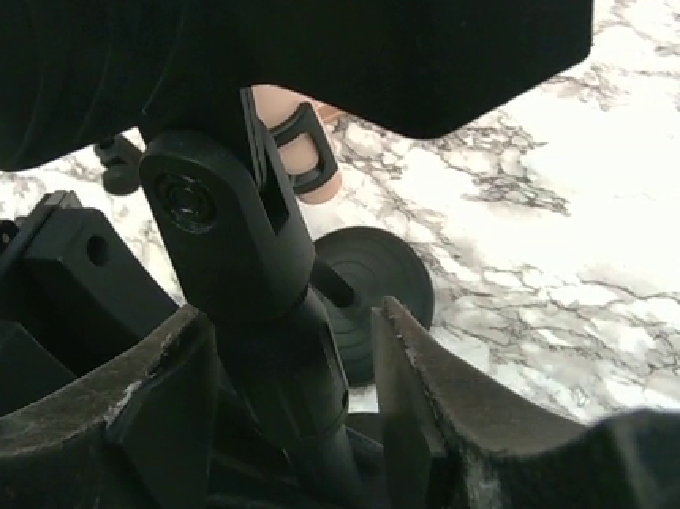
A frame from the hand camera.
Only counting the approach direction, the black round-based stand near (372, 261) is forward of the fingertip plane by 0.178 meters.
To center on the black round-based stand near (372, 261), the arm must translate right.
